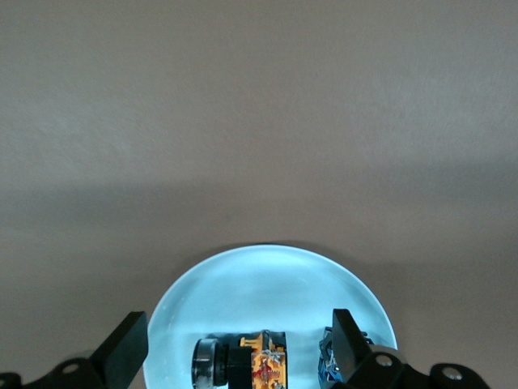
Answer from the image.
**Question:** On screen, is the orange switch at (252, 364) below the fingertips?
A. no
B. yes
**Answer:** B.

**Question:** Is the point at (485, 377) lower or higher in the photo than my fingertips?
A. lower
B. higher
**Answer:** A.

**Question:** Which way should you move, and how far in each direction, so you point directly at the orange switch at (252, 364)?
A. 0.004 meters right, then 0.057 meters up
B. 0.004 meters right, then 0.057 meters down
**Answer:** B.

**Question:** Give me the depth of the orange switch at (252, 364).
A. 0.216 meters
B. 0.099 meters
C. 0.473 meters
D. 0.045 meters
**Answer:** A.

